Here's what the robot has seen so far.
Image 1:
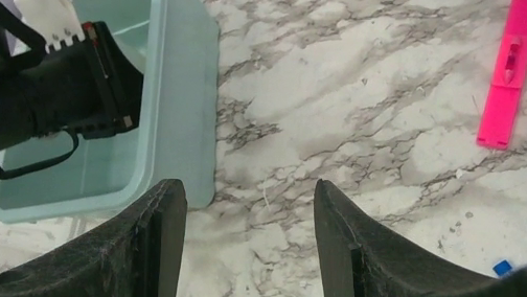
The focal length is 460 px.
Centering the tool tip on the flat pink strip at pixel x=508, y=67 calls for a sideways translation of 219 millimetres right.
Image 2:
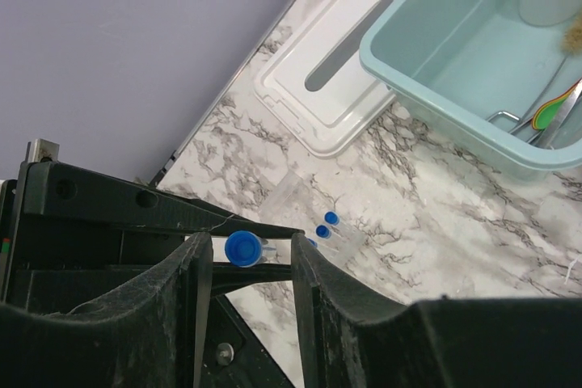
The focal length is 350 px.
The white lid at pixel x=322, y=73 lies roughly 430 millimetres from the fingertips.
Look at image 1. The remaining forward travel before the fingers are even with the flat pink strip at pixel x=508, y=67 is 214 millimetres.
